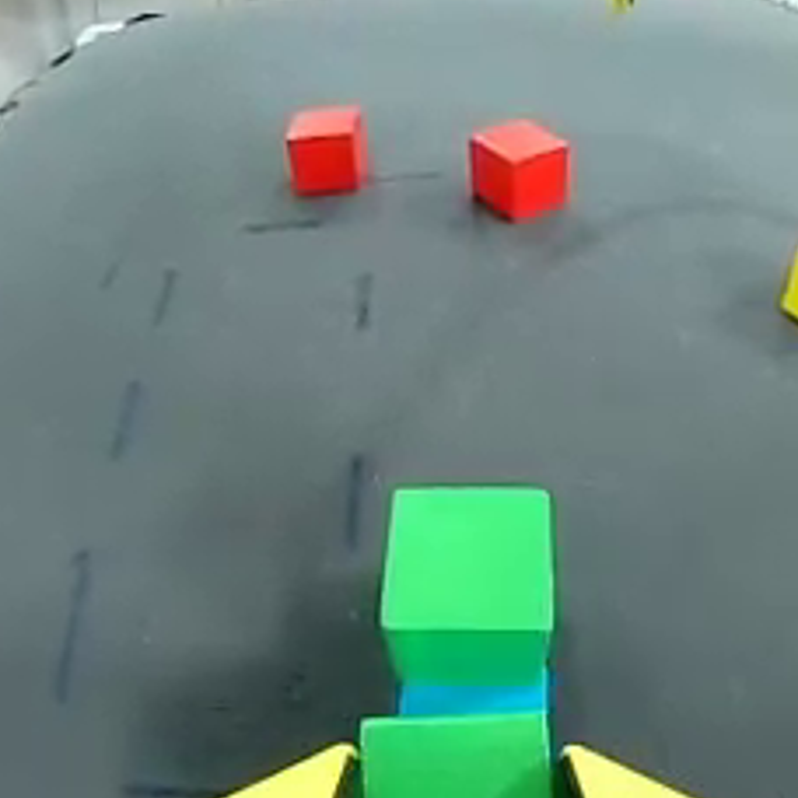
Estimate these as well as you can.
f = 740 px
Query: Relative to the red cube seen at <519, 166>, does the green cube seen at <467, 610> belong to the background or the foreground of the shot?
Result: the foreground
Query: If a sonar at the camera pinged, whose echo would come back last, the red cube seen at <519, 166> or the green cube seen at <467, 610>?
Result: the red cube
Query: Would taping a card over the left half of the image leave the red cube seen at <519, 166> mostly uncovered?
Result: yes
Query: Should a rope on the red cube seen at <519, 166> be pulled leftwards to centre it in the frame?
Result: yes
